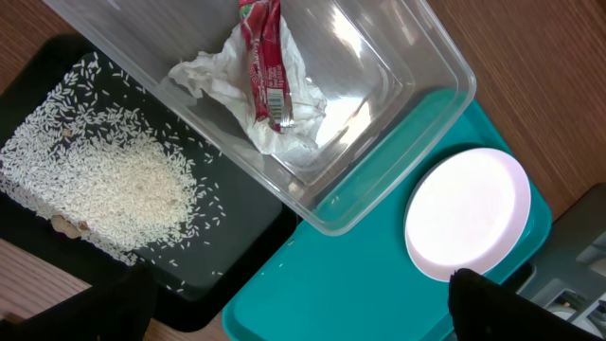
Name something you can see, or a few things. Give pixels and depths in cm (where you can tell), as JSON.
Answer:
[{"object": "crumpled napkin", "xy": [275, 141], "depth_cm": 29.7}, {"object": "red-and-silver wrapper", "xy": [263, 57], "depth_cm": 26.9}, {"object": "clear tub", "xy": [445, 70]}]

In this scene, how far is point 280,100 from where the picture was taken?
28.4cm

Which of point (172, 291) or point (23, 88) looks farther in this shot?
point (172, 291)

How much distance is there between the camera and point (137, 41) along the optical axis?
0.28 meters

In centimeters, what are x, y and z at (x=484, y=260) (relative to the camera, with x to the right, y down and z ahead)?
(25.9, 12.9, 44.1)

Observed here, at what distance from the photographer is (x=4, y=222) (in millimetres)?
294

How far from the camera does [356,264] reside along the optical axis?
0.40 metres

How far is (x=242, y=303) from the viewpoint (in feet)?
1.25

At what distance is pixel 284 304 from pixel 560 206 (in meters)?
0.43

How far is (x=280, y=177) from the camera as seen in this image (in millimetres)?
343

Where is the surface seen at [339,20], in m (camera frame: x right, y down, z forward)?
(0.035, -0.154, 0.311)

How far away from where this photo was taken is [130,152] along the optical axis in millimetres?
307

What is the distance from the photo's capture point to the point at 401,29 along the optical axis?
275 millimetres

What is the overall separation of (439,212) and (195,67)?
339mm

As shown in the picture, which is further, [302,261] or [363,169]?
[302,261]

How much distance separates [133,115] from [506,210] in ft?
1.57

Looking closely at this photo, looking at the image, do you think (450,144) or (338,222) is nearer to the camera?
(338,222)

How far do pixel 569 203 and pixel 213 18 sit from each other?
0.55 metres
